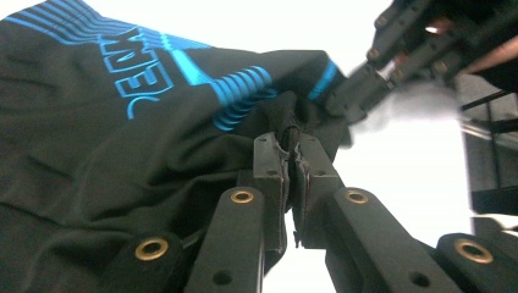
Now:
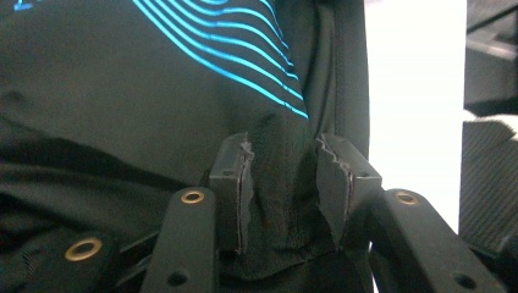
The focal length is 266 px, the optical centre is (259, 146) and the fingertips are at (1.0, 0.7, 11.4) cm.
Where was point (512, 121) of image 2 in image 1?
[503, 218]
